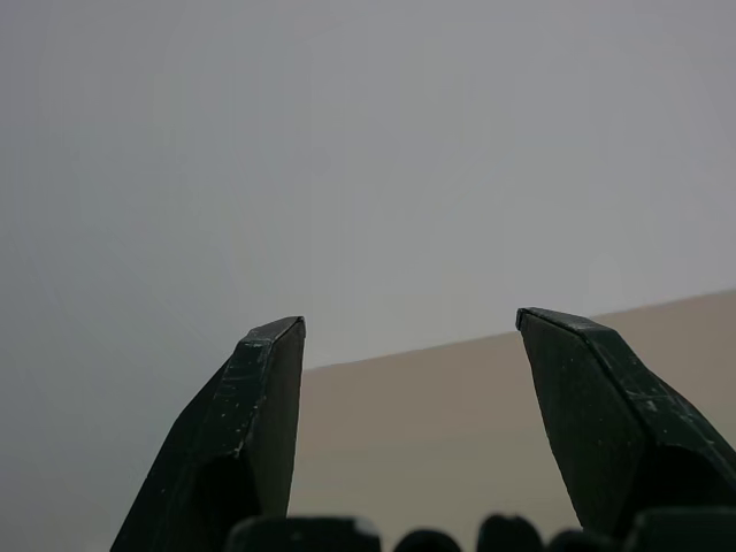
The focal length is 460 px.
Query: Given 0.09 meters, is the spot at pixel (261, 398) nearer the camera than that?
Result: yes
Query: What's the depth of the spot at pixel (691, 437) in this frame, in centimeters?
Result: about 6.0 centimeters
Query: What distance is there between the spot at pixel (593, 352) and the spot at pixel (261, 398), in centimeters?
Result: about 5.3 centimeters
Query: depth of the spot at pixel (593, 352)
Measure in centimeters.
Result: about 7.3 centimeters
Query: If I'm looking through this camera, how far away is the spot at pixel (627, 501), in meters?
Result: about 0.065 meters
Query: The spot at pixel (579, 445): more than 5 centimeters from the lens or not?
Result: yes
